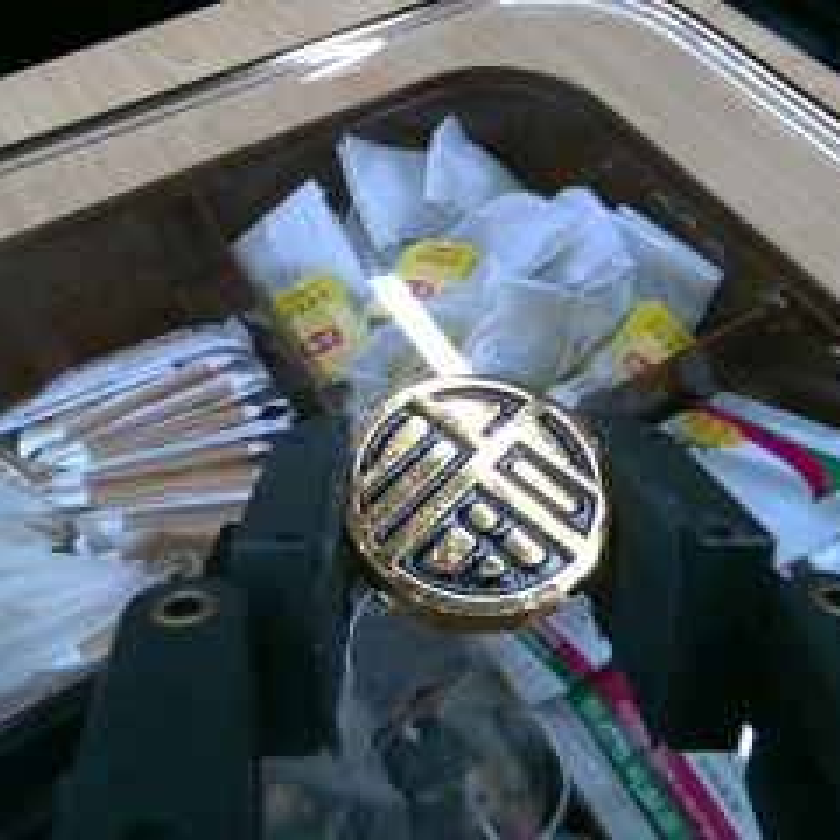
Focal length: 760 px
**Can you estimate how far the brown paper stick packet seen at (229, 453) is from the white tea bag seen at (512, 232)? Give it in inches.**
4.2 inches

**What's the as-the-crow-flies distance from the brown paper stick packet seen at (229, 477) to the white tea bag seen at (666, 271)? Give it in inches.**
5.6 inches

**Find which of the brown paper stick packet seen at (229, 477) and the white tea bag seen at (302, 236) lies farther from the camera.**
The white tea bag

